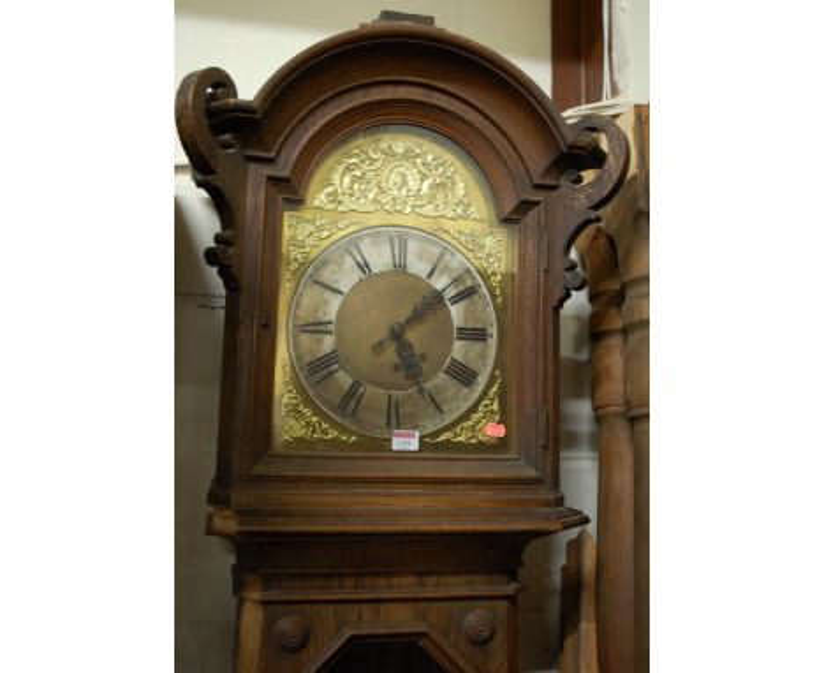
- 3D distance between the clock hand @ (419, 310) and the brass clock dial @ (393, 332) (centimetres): 5
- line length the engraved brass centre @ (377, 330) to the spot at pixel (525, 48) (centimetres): 71
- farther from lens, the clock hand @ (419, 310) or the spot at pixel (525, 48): spot at pixel (525, 48)
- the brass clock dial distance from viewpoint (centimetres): 192
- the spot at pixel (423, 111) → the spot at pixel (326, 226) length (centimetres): 21
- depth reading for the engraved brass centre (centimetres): 191
